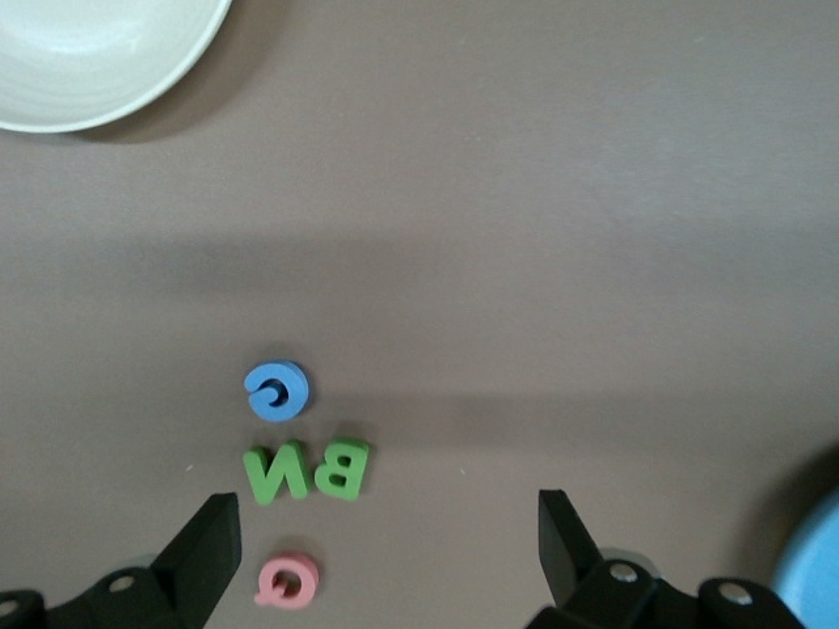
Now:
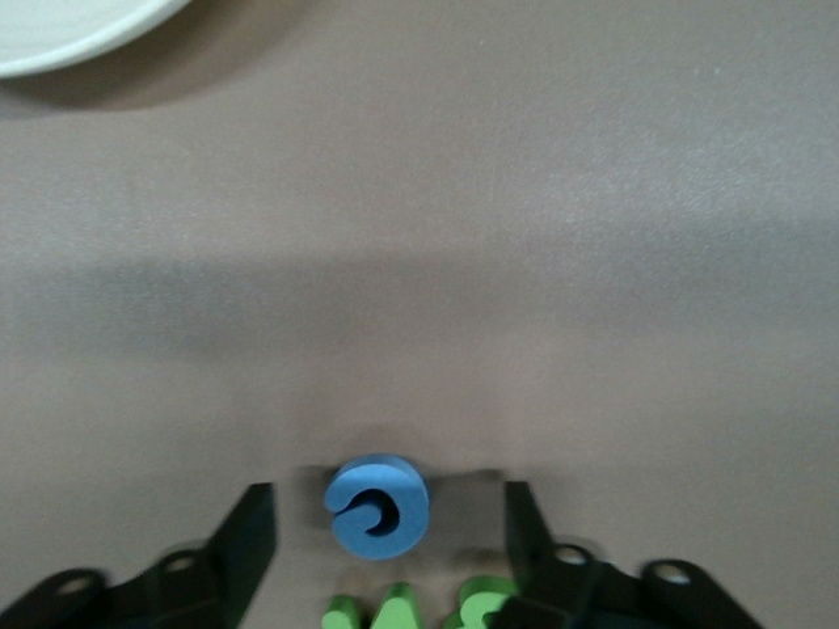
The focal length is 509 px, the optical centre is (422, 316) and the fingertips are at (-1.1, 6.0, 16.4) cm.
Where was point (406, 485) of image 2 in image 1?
[292, 376]
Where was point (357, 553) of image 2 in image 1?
[263, 417]
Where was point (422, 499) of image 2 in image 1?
[303, 385]
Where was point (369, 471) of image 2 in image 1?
[270, 367]
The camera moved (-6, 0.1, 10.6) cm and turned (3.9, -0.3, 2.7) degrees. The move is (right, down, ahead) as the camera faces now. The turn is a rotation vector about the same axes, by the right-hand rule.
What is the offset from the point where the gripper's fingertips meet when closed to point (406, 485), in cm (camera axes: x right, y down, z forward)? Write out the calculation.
Same point in image 1: (292, 376)
Lens distortion: small
Without the rotation = (292, 376) rotated by (-3.9, 0.3, -2.7) degrees = (297, 417)
Shift in x = 297 − 406 = -109 px
Pixels from centre = 297 − 422 = -125 px
Depth = (focal length × move right − pixels from centre × move ahead) ÷ shift = (509 × (-6) − (-125) × 10.6) ÷ (-109) = (-3054 − (-1325)) ÷ (-109) = -1729 ÷ (-109) = 15.9 cm
Right of the camera = (x − centre x) × depth ÷ focal length = (406 − 422) × 15.9 ÷ 509 = -0.5 cm
Down from the camera = (y − centre y) × depth ÷ focal length = (485 − 316) × 15.9 ÷ 509 = 5.3 cm
Offset = (right, down, depth) − fingertips = (-0.5, 5.3, 15.9) − (-1.1, 6.0, 16.4) = (0.6, -0.7, -0.5) cm
Between the fingers? yes
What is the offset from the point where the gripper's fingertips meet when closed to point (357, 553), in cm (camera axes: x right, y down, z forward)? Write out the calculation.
Same point in image 1: (263, 417)
Lens distortion: small
Without the rotation = (263, 417) rotated by (-3.9, 0.3, -2.7) degrees = (269, 461)
Shift in y = 461 − 553 = -92 px
Pixels from centre = 461 − 316 = 145 px
Depth = (focal length × move down − pixels from centre × move ahead) ÷ shift = (509 × 0.1 − 145 × 10.6) ÷ (-92) = (50.9 − 1537) ÷ (-92) = -1486.1 ÷ (-92) = 16.2 cm
Right of the camera = (x − centre x) × depth ÷ focal length = (357 − 422) × 16.2 ÷ 509 = -2.1 cm
Down from the camera = (y − centre y) × depth ÷ focal length = (553 − 316) × 16.2 ÷ 509 = 7.5 cm
Offset = (right, down, depth) − fingertips = (-2.1, 7.5, 16.2) − (-1.1, 6.0, 16.4) = (-1.0, 1.5, -0.2) cm
Between the fingers? maybe
